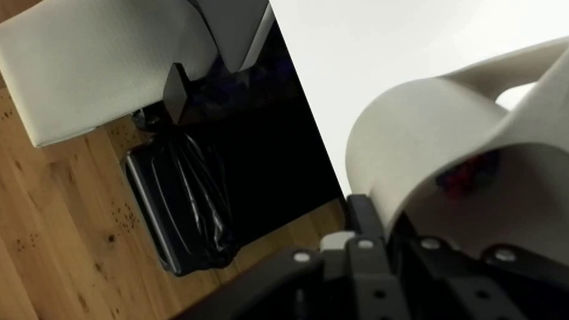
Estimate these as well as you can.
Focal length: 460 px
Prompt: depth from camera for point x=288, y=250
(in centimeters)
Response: From the lens, point x=288, y=250 is about 12.2cm away.

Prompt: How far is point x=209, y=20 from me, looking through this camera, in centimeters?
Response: The camera sees point x=209, y=20 at a depth of 148.1cm.

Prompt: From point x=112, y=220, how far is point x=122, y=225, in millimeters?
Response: The direct distance between point x=112, y=220 and point x=122, y=225 works out to 42mm.

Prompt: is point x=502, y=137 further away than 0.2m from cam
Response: No.

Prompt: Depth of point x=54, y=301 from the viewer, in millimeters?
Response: The range from the camera to point x=54, y=301 is 1622mm.

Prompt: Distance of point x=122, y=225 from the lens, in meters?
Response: Relative to the camera, point x=122, y=225 sits at a depth of 1.757m.

